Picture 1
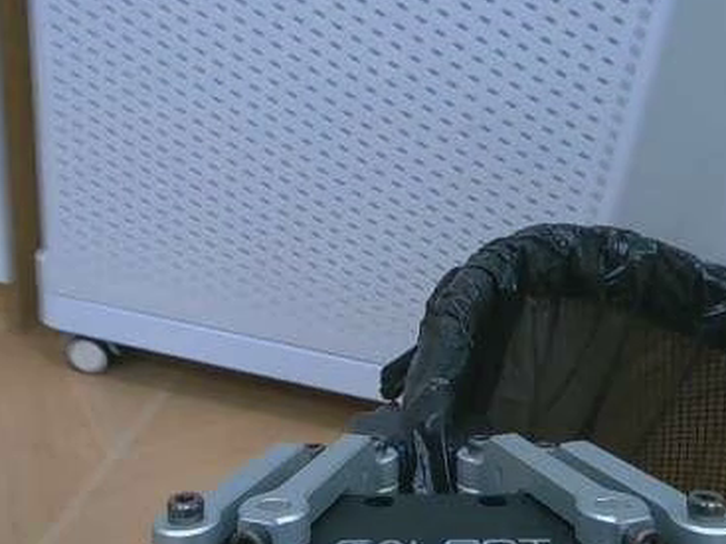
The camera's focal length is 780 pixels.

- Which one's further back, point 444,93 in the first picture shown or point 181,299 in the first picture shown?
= point 181,299 in the first picture shown
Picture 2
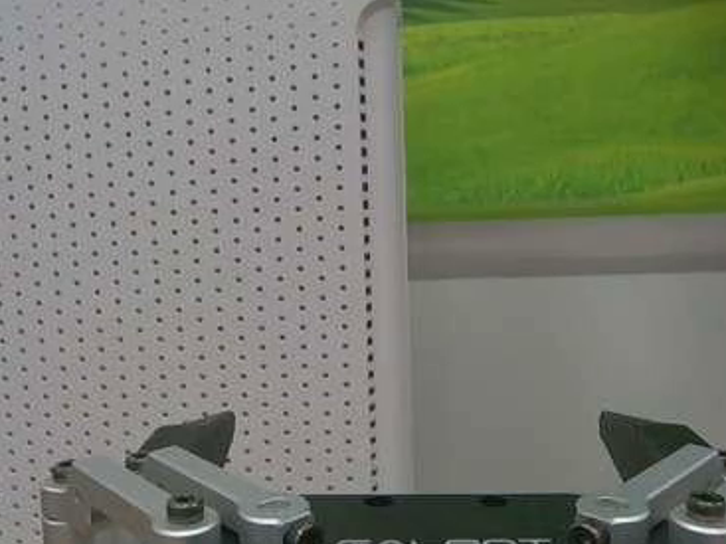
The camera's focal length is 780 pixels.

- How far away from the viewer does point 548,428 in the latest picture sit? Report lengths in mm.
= 1163
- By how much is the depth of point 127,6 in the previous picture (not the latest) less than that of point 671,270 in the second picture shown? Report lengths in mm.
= 434
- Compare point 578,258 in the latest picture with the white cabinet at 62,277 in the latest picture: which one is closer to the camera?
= white cabinet at 62,277 in the latest picture
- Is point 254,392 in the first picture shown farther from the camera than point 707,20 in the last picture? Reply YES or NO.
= NO.
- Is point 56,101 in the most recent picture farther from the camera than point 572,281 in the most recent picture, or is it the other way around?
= point 572,281 in the most recent picture
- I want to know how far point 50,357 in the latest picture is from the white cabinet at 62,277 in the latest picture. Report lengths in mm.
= 69
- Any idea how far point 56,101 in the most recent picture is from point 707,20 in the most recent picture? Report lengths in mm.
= 868
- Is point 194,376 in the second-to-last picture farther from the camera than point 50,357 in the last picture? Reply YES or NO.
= YES.
